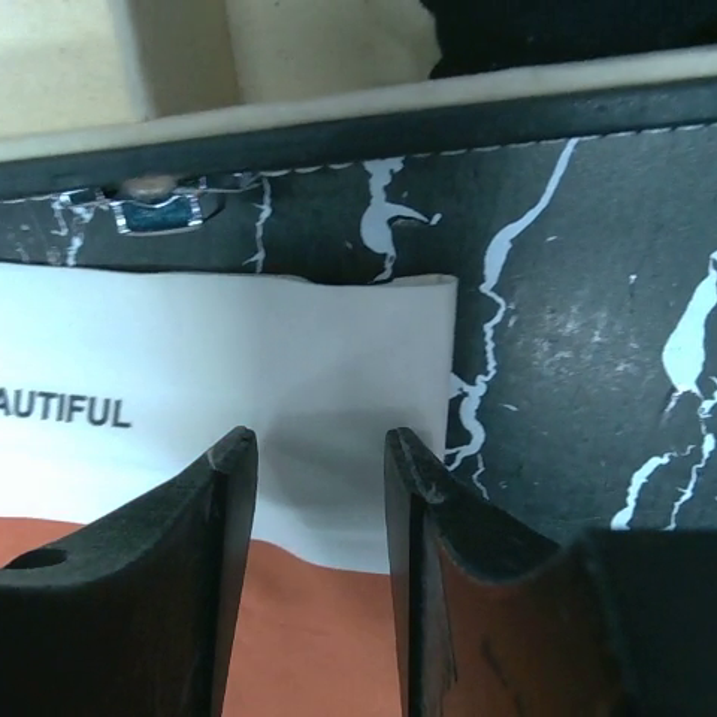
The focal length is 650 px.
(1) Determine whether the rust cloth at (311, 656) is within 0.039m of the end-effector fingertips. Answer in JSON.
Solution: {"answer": false}
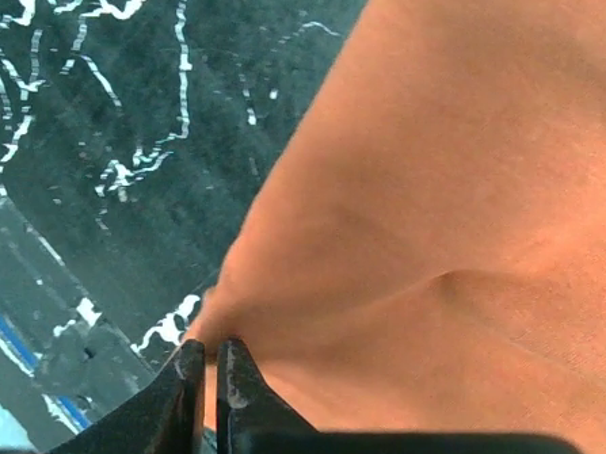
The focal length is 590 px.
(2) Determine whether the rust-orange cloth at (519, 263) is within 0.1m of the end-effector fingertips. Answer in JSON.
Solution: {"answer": true}
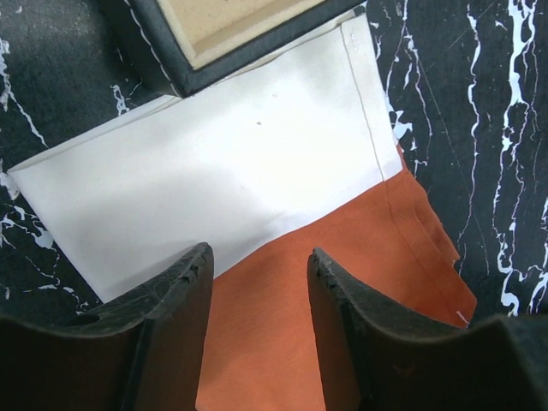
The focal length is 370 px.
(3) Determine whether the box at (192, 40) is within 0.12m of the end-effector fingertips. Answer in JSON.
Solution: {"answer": true}
